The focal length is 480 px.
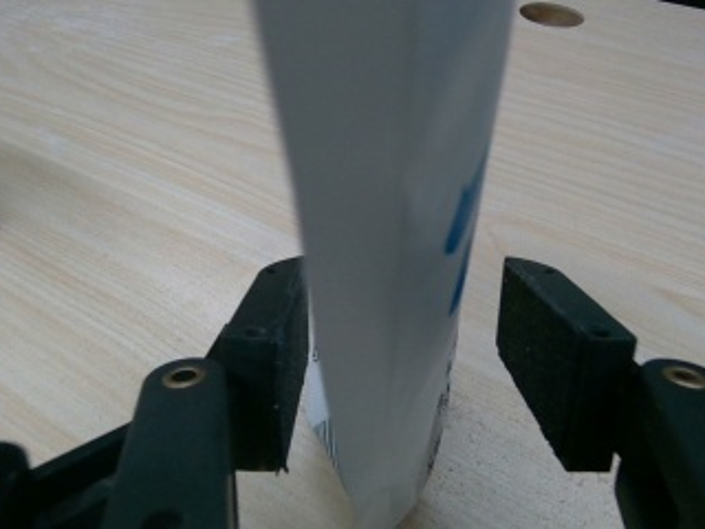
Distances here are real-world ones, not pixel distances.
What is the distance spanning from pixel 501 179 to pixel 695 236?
0.285 ft

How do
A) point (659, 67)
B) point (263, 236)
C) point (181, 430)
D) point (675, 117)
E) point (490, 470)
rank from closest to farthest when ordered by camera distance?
point (181, 430), point (490, 470), point (263, 236), point (675, 117), point (659, 67)

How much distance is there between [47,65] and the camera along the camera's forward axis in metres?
0.296

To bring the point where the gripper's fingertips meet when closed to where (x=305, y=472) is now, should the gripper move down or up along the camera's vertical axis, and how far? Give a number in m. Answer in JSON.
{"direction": "down", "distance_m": 0.053}

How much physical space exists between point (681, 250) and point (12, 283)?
0.269 metres

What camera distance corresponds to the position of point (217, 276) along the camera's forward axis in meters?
0.186

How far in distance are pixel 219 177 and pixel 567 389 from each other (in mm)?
189

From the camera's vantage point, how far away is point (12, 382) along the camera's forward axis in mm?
156

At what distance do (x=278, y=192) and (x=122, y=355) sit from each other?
3.77 inches

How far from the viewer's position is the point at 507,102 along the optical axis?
0.907 feet

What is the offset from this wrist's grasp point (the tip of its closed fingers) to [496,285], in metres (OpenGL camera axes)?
(0.044, -0.002, -0.072)

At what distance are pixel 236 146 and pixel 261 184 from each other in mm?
34

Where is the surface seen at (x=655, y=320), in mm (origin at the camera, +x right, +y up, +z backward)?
(113, -21, -174)

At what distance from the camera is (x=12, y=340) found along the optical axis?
16.6 centimetres

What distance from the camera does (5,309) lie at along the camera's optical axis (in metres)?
0.174

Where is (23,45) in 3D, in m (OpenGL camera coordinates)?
(-0.213, 0.142, -0.314)

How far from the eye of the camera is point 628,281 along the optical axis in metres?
0.187

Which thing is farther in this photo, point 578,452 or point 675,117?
point 675,117

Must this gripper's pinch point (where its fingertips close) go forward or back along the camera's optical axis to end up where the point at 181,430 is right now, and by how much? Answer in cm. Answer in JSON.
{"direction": "back", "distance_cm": 5.5}

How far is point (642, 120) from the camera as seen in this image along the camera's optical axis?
0.877 ft

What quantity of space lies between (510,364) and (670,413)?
4.0 centimetres

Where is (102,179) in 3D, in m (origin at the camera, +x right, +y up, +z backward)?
(-0.115, 0.039, -0.224)

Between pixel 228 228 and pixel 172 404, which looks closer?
pixel 172 404

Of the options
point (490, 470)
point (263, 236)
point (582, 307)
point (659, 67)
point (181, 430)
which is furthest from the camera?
point (659, 67)

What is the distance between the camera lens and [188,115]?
26.1cm

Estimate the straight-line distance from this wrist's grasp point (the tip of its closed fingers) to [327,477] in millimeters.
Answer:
63

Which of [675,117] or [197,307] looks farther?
[675,117]
